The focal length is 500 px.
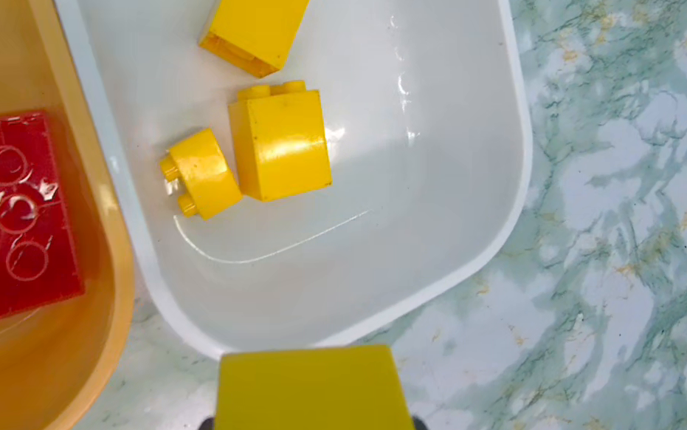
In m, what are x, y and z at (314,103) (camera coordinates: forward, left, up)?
(0.199, 0.012, 0.043)

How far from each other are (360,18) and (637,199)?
0.235 meters

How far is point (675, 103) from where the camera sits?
36.1 cm

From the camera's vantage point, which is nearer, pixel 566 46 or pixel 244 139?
pixel 244 139

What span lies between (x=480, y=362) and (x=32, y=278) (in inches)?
9.35

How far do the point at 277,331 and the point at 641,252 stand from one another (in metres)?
0.286

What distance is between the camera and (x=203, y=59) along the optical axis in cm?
20.7

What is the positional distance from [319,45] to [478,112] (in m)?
0.079

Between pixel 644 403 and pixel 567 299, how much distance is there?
0.109m

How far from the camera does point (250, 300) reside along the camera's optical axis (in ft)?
0.689

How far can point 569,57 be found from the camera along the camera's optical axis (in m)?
0.310

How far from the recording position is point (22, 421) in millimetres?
149

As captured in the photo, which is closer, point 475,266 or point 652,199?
point 475,266

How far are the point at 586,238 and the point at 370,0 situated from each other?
0.663 feet

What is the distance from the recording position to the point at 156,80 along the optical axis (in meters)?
0.199

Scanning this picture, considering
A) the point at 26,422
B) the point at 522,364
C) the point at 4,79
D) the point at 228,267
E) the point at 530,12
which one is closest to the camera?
the point at 26,422

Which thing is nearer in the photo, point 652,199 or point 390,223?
point 390,223

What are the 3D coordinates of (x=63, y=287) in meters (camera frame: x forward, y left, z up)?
(0.174, 0.101, -0.023)

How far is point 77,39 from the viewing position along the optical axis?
0.131 meters

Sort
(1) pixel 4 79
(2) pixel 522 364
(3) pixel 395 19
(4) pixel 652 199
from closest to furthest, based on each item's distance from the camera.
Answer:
(1) pixel 4 79 < (3) pixel 395 19 < (2) pixel 522 364 < (4) pixel 652 199

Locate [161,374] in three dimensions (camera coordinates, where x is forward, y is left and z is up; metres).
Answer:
(0.220, 0.080, -0.064)

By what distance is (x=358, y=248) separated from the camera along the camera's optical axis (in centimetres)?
24.1

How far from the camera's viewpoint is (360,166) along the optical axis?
0.249 m
